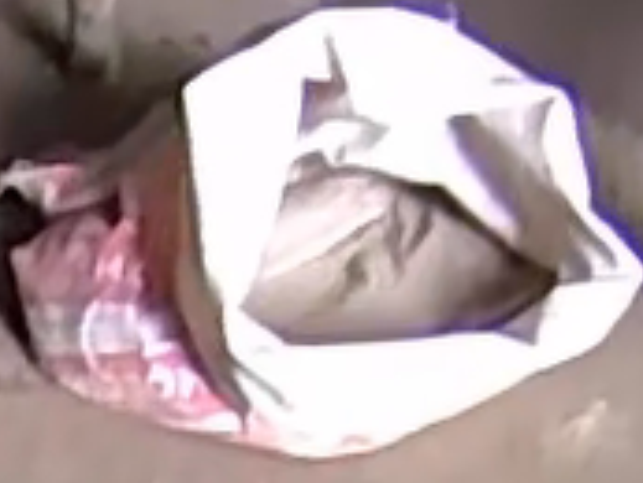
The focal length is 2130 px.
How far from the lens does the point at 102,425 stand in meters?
1.432

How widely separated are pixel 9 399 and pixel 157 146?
0.669 feet

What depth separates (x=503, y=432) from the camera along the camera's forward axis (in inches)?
57.48

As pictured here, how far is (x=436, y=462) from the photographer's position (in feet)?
4.721

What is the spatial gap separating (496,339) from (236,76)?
24.9cm

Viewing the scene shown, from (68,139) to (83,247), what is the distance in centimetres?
22.2

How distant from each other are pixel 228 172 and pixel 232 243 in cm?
4.7

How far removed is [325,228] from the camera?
1.603 metres

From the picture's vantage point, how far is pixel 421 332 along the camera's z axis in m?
1.416

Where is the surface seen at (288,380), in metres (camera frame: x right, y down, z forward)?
(-0.022, 0.092, 1.404)

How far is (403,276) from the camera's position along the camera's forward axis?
1594mm

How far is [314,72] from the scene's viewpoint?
149.3 cm

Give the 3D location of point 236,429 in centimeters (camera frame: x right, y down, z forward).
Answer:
(-5.7, 12.4, 141.3)

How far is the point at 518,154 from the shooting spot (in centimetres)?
150.6

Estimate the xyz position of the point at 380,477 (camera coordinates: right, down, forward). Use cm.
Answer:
(4.0, 15.7, 142.5)

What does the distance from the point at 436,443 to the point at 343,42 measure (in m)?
0.285

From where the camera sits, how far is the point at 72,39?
1.791 metres
